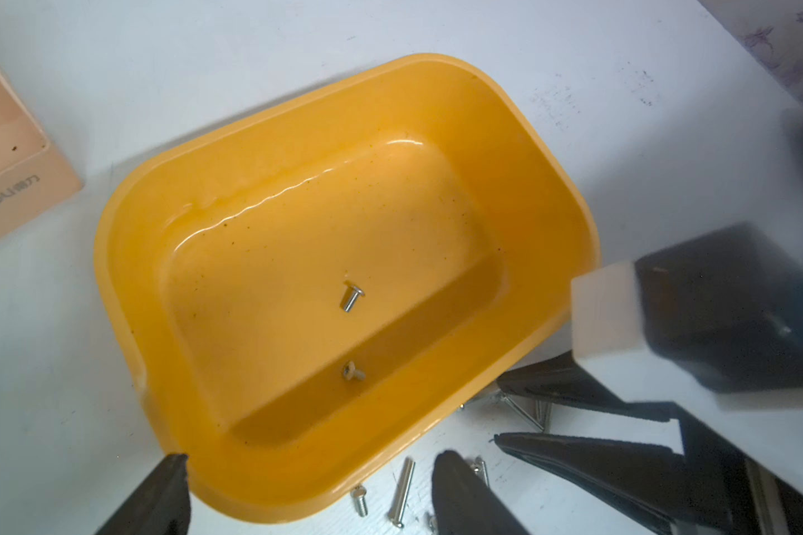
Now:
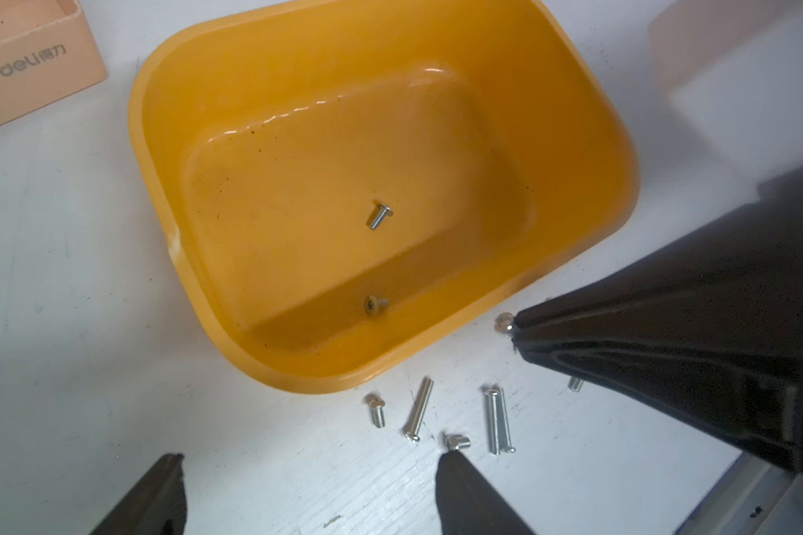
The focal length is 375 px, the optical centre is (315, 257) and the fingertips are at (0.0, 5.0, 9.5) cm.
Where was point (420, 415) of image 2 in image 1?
[403, 498]
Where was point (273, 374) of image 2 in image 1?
[241, 506]
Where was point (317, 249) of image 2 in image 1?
[292, 338]
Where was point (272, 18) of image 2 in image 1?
[231, 136]
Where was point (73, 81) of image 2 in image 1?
[50, 199]
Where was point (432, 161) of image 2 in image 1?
[404, 233]
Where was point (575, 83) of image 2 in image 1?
[532, 157]
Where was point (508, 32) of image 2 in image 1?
[466, 108]
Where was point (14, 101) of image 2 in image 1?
out of view
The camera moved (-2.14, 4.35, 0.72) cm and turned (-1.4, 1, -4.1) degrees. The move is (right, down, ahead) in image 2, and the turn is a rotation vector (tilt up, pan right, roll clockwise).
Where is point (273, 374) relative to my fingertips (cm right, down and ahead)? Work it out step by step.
Same point in image 1: (241, 506)
Lens distortion: small
Without the rotation = (241, 506) rotated by (1.4, -1, 4.1) degrees = (218, 488)
Shift in y = 488 − 374 = 114 px
Pixels from centre = 488 − 257 = 231 px
Depth = (focal length × move down − pixels from centre × move ahead) / shift = (375 × 4.35 − 231 × 0.72) / 114 = (1631.25 − 166.32) / 114 = 1464.93 / 114 = 12.9 cm
Right of the camera ≈ -1.4 cm
Down from the camera ≈ 3.7 cm
From the fingertips = (right, down, depth) − fingertips = (-1.4, 3.7, 12.9) − (0.0, 5.0, 9.5) = (-1.4, -1.3, 3.4) cm
Between the fingers? no
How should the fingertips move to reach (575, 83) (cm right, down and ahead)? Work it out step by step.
Same point in image 1: (532, 157)
Lens distortion: small
Without the rotation = (532, 157) rotated by (1.4, -1, 4.1) degrees = (532, 164)
Shift in y = 164 − 83 = 81 px
Pixels from centre = 164 − 257 = -93 px
Depth = (focal length × move down − pixels from centre × move ahead) / shift = (375 × 4.35 − (-93) × 0.72) / 81 = (1631.25 − (-66.96)) / 81 = 1698.21 / 81 = 21.0 cm
Right of the camera ≈ 14.6 cm
Down from the camera ≈ -9.2 cm
From the fingertips = (right, down, depth) − fingertips = (14.6, -9.2, 21.0) − (0.0, 5.0, 9.5) = (14.6, -14.2, 11.5) cm
Between the fingers? no
